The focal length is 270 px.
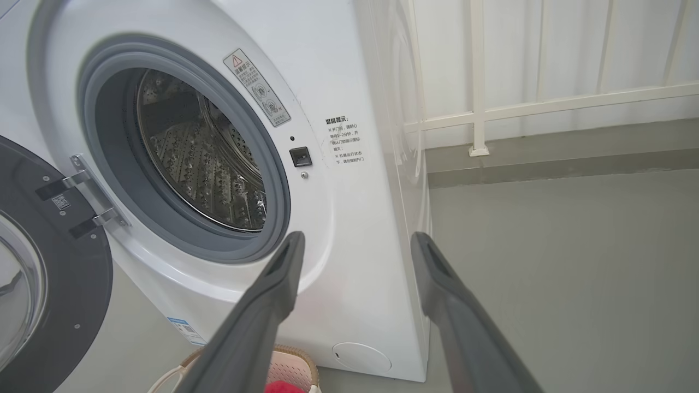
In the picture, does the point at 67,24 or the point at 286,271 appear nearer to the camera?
the point at 286,271

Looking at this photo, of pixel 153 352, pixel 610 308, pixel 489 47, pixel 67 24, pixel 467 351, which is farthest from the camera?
pixel 489 47

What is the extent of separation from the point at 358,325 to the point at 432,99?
0.791 metres

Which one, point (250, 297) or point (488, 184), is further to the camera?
point (488, 184)

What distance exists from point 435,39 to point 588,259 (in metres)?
0.724

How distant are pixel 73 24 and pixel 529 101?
1070mm

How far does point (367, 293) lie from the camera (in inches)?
13.31

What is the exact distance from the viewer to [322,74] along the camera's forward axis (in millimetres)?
218

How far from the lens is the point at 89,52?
0.925 ft

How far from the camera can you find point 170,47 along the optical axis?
25.9 centimetres

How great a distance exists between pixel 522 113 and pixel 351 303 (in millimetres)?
853

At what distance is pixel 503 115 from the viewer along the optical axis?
34.15 inches

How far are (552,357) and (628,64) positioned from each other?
87.2cm

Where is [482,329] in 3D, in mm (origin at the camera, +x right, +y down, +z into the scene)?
(31, 31, 60)

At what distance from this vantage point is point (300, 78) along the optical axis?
0.736 feet

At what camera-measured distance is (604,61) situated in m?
0.740

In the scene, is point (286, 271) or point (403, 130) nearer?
point (286, 271)

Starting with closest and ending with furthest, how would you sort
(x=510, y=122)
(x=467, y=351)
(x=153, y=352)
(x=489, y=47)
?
(x=467, y=351) < (x=153, y=352) < (x=489, y=47) < (x=510, y=122)

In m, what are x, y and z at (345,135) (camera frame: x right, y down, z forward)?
(-0.003, -0.054, 0.238)

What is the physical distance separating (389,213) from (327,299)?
17.2 cm

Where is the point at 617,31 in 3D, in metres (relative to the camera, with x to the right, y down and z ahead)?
(0.760, -0.463, 0.705)

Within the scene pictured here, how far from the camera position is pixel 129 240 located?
1.496 ft

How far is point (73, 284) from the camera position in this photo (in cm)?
37.8
